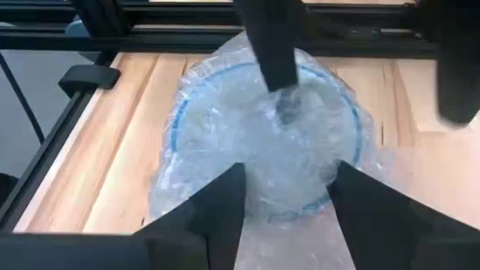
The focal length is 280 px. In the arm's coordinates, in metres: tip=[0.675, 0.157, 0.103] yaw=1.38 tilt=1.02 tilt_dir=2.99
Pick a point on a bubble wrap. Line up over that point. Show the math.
Bubble wrap: pixel (264, 155)
Spot straight below the gripper: (289, 172)
Error right in the picture ~ -0.010 m
Error up in the picture ~ 0.004 m
Picture right, in the arm's axes = (cos(yaw), sin(yaw)) = (cos(1.38), sin(1.38)) = (0.190, 0.982)
Picture up, in the arm's axes = (-sin(yaw), cos(yaw)) = (-0.982, 0.190)
Move = error right * picture right + error up * picture up = -0.010 * (0.190, 0.982) + 0.004 * (-0.982, 0.190) = (-0.006, -0.009) m
New position = tip + move = (0.675, 0.157) + (-0.006, -0.009) = (0.669, 0.148) m
Length of the move = sqrt((-0.006)**2 + (-0.009)**2) = 0.011 m
Already lined up (within 0.02 m)? 0.011 < 0.02, so yes
